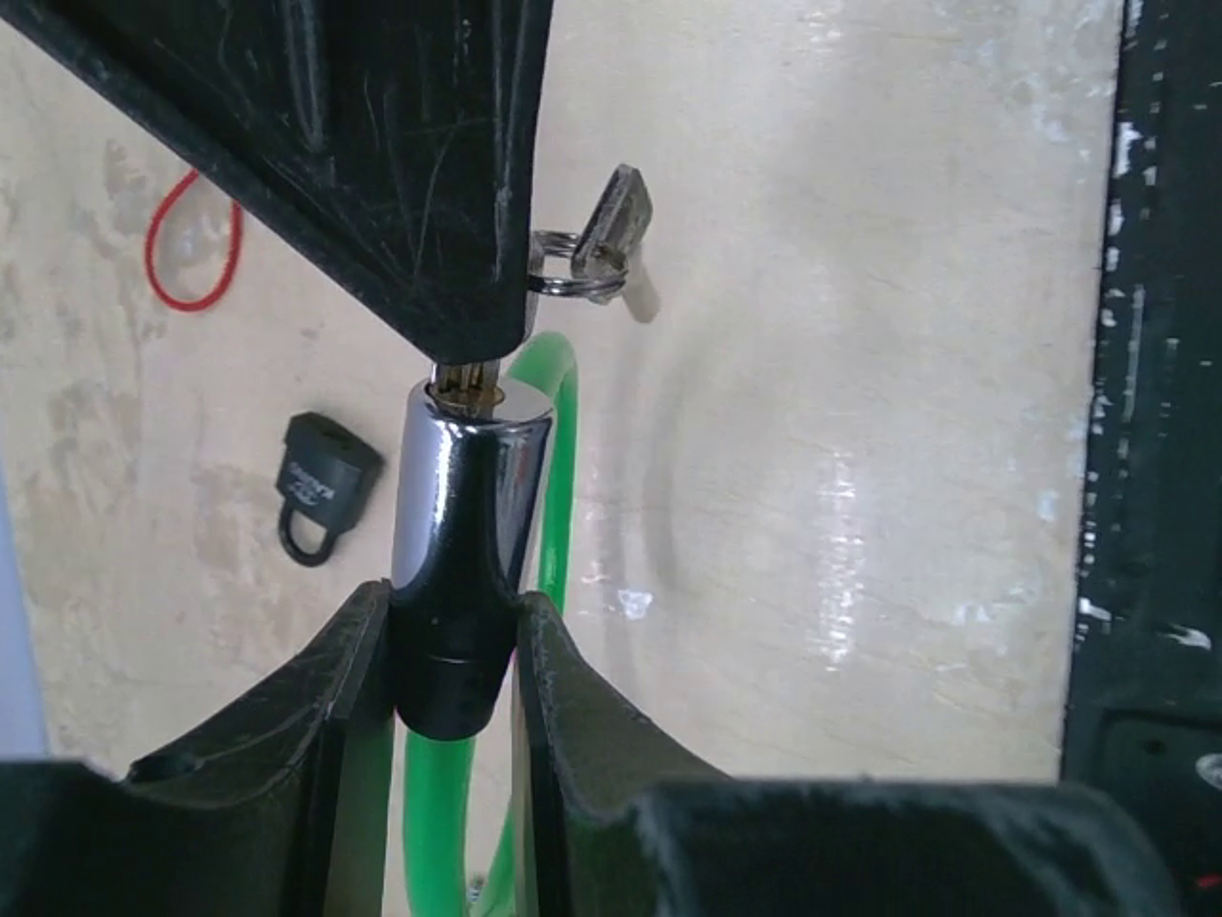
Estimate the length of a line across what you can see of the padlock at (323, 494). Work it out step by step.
Physical span ≈ 5.2 cm
Opposite edges: (280, 475), (362, 512)
Span in pixels = √((362 - 280)² + (512 - 475)²) = 90 px
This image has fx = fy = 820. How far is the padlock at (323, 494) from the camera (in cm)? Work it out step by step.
Depth = focal length · physical span / span in pixels = 820 · 5.2 / 90 = 47.4 cm
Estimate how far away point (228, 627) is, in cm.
54.8
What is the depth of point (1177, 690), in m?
0.302
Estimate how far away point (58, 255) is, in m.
0.556
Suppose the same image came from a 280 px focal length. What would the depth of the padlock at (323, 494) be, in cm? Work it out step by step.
Depth = focal length · physical span / span in pixels = 280 · 5.2 / 90 = 16.2 cm
